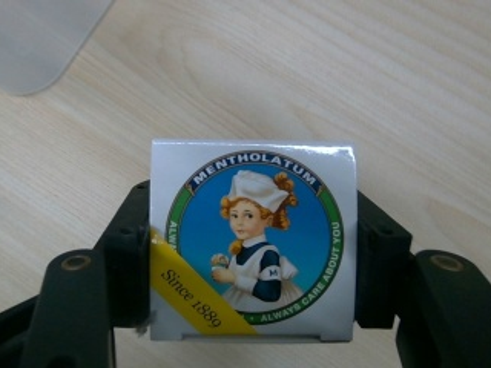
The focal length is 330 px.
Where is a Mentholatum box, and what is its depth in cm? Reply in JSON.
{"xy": [255, 210], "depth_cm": 7.7}
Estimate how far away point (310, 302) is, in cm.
7.7
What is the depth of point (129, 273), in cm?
7.3
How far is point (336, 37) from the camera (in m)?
0.180
